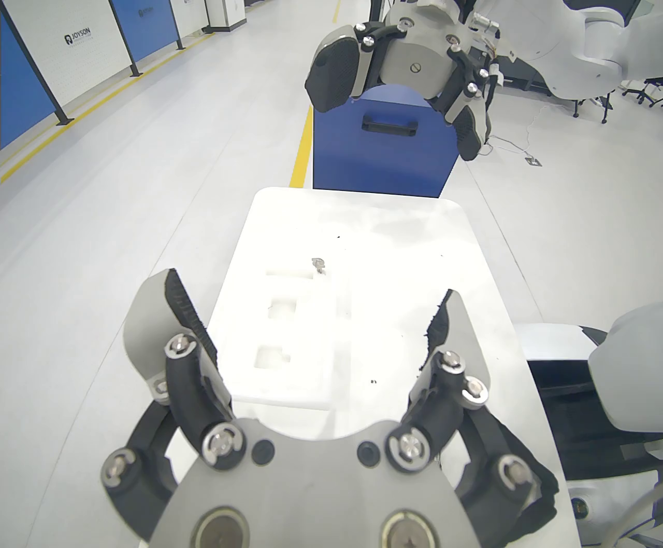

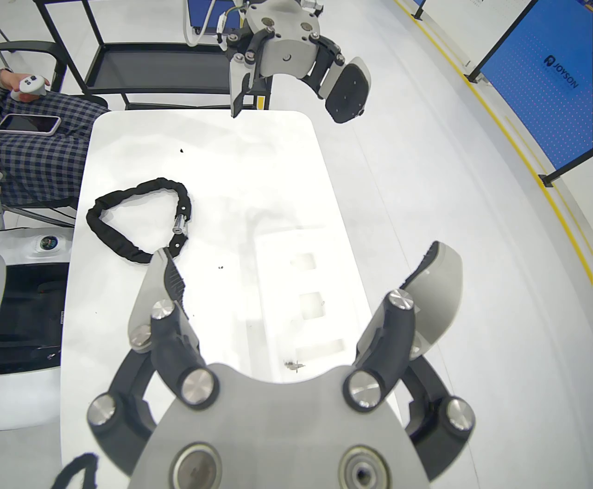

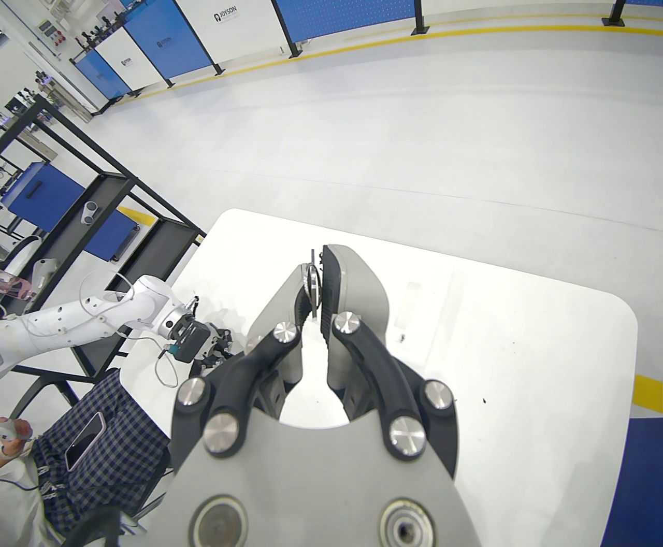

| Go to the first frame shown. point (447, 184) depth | 1.85 m |
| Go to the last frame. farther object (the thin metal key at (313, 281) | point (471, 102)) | point (471, 102) |
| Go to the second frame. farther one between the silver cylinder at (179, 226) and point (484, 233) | point (484, 233) |
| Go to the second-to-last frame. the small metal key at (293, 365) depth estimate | 0.40 m |
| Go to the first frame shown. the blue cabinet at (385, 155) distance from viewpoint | 0.70 m |
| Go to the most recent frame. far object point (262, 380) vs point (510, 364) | point (510, 364) |
